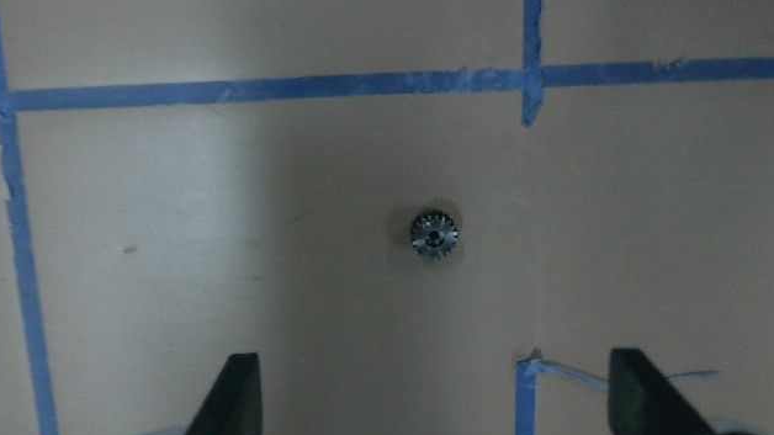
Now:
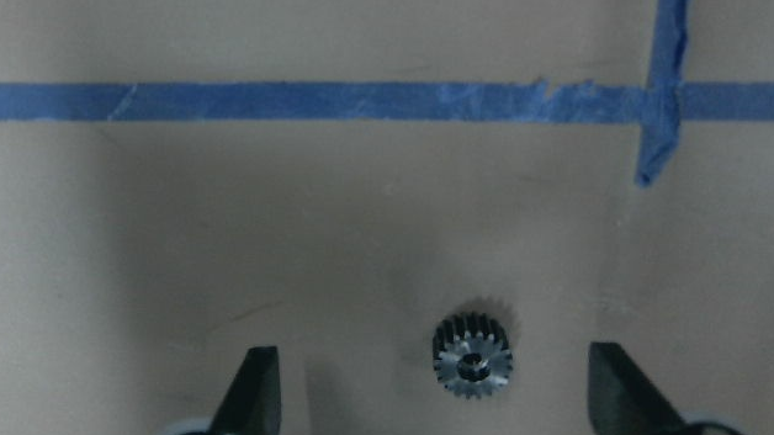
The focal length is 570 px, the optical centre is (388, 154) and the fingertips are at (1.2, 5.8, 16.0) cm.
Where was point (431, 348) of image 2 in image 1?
[409, 234]
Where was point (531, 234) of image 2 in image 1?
[464, 159]
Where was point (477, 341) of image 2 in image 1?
[435, 221]
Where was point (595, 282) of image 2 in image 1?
[505, 187]
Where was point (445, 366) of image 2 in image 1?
[417, 240]
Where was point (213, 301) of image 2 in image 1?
[277, 211]
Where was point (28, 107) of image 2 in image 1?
[169, 96]
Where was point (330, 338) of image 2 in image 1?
[348, 231]
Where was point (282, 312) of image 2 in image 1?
[319, 216]
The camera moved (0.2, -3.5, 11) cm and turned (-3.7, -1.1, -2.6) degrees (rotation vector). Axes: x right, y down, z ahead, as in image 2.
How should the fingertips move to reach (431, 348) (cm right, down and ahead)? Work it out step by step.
In image 1: (409, 234)
Lens distortion: small
Without the rotation = (409, 234) rotated by (3.7, 1.1, 2.6) degrees = (417, 198)
Parallax in y = 198 - 348 = -150 px
Pixels from centre = 198 - 154 = 44 px
Depth = (focal length × move down - pixels from centre × move ahead) / parallax = (570 × (-3.5) - 44 × 11) / (-150) = (-1995 - 484) / (-150) = -2479 / (-150) = 16.5 cm
Right of the camera = (x - centre x) × depth / focal length = (431 - 388) × 16.5 / 570 = 1.2 cm
Down from the camera = (y - centre y) × depth / focal length = (348 - 154) × 16.5 / 570 = 5.6 cm
From the fingertips = (right, down, depth) - fingertips = (1.2, 5.6, 16.5) - (1.2, 5.8, 16.0) = (0.0, -0.2, 0.5) cm
Between the fingers? yes
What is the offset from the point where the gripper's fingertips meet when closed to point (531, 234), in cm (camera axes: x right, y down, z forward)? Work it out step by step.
In image 1: (464, 159)
Lens distortion: small
Without the rotation = (464, 159) rotated by (3.7, 1.1, 2.6) degrees = (476, 126)
Parallax in y = 126 - 234 = -108 px
Pixels from centre = 126 - 154 = -28 px
Depth = (focal length × move down - pixels from centre × move ahead) / parallax = (570 × (-3.5) - (-28) × 11) / (-108) = (-1995 - (-308)) / (-108) = -1687 / (-108) = 15.6 cm
Right of the camera = (x - centre x) × depth / focal length = (531 - 388) × 15.6 / 570 = 3.9 cm
Down from the camera = (y - centre y) × depth / focal length = (234 - 154) × 15.6 / 570 = 2.2 cm
From the fingertips = (right, down, depth) - fingertips = (3.9, 2.2, 15.6) - (1.2, 5.8, 16.0) = (2.7, -3.6, -0.4) cm
Between the fingers? no
